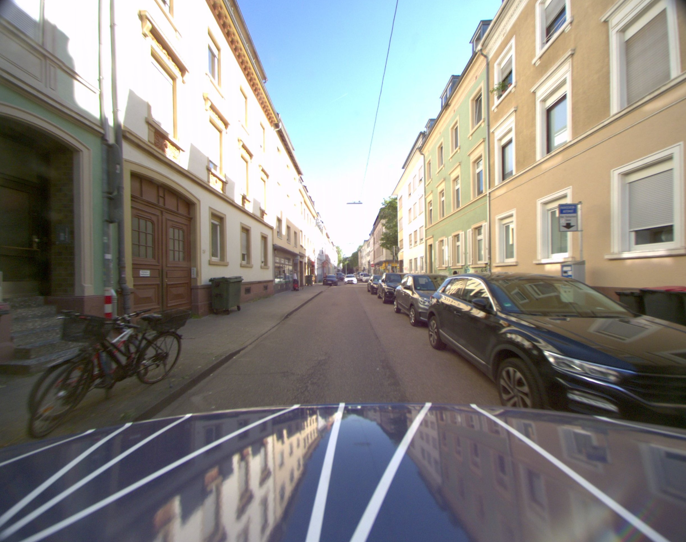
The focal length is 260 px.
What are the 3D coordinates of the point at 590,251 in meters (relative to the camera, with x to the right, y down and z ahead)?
(6.56, -0.52, 6.79)

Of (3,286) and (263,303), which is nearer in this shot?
(3,286)

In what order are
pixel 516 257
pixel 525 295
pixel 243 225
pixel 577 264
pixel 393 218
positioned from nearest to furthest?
1. pixel 525 295
2. pixel 577 264
3. pixel 516 257
4. pixel 243 225
5. pixel 393 218

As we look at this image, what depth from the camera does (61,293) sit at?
4.81 m

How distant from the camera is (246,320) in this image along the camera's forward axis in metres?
8.93

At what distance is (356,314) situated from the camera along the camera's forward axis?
10410mm

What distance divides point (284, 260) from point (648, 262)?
18964 mm

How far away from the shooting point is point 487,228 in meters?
11.6

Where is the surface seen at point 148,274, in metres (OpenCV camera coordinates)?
(-5.13, 0.10, 6.72)

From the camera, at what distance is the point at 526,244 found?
930 centimetres

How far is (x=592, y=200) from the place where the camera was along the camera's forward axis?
6.72 metres

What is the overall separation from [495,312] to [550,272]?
22.8 feet

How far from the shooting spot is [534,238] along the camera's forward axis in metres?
8.87

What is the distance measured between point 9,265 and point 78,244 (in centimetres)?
94

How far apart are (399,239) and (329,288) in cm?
1115

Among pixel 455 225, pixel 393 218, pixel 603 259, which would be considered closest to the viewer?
pixel 603 259

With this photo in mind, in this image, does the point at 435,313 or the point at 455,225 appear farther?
the point at 455,225

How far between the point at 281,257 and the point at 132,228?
13.3 metres

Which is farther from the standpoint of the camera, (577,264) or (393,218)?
(393,218)

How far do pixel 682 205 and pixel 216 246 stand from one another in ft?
42.5

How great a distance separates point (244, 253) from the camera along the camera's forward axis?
13.2m

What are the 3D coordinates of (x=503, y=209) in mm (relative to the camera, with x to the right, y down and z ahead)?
(6619, -2522, 10584)

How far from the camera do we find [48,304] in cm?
481
